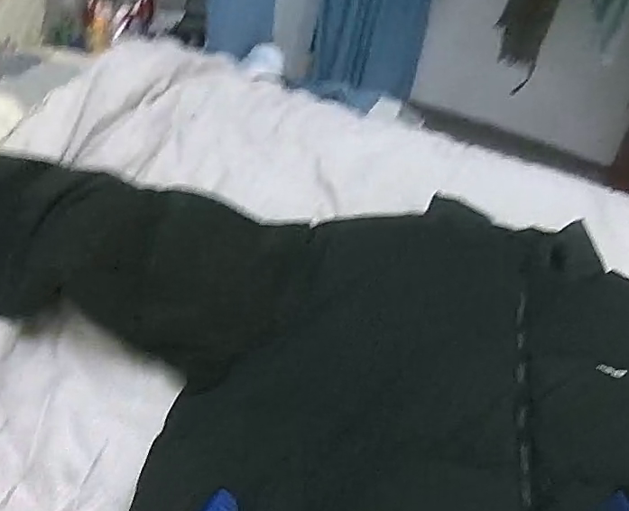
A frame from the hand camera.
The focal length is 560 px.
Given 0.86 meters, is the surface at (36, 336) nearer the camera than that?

yes

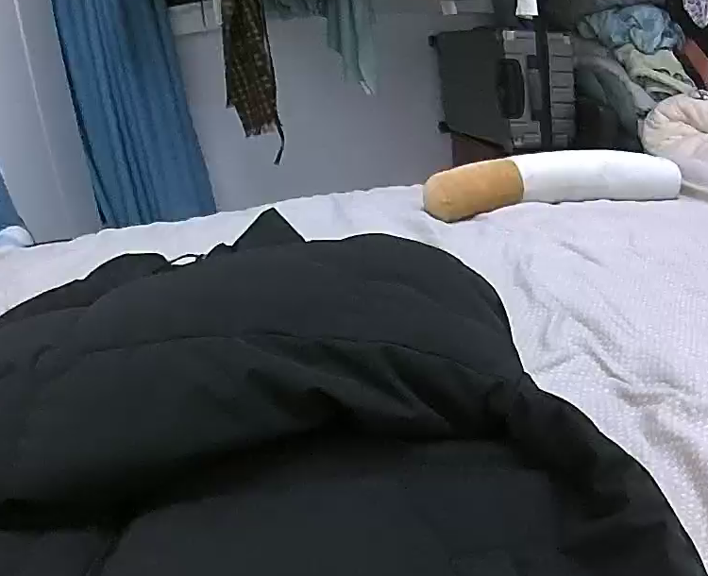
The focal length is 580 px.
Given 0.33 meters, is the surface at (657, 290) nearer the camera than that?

no

